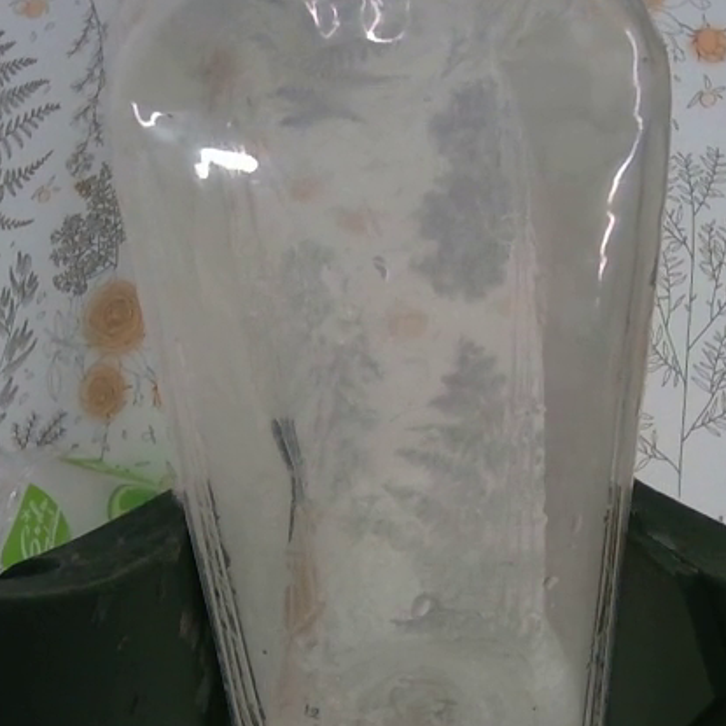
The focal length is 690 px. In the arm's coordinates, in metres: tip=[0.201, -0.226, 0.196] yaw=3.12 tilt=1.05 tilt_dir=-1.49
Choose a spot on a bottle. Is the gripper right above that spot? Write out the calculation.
Bottle: pixel (25, 502)
Going straight down, the gripper lands at: (497, 457)
Offset right in the picture ≈ -0.207 m
Offset up in the picture ≈ -0.021 m
Picture right, in the arm's axes = (cos(yaw), sin(yaw)) = (cos(3.12), sin(3.12)) = (-1.000, 0.022)
Picture up, in the arm's axes = (-sin(yaw), cos(yaw)) = (-0.022, -1.000)
Move = offset right × picture right + offset up × picture up = -0.207 × (-1.000, 0.022) + (-0.021) × (-0.022, -1.000) = (0.207, 0.016) m
Goal = tip + move = (0.201, -0.226) + (0.207, 0.016) = (0.408, -0.210) m
Distance to move = √(0.207² + 0.016²) = 0.208 m
Lined up (within 0.02 m)? 0.208 ≥ 0.02, so no
